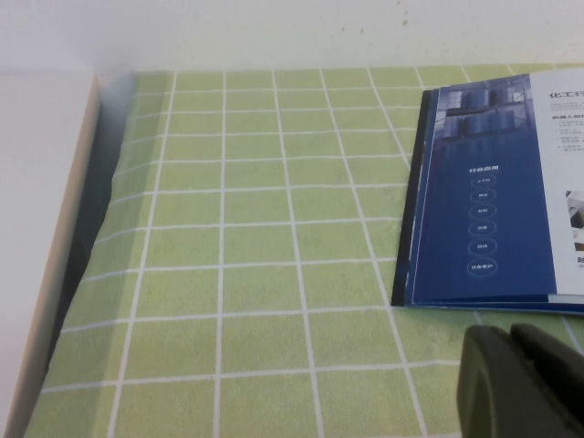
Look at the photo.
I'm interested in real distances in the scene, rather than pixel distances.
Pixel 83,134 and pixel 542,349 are 0.471 m apart.
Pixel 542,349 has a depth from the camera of 0.097 m.
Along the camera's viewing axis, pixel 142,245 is 0.376 m out.
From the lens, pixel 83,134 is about 0.496 m away.
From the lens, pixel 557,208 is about 0.363 m away.
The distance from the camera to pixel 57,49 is 0.546 m.
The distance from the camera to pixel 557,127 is 0.428 m.
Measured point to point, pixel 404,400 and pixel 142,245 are 0.198 m apart.
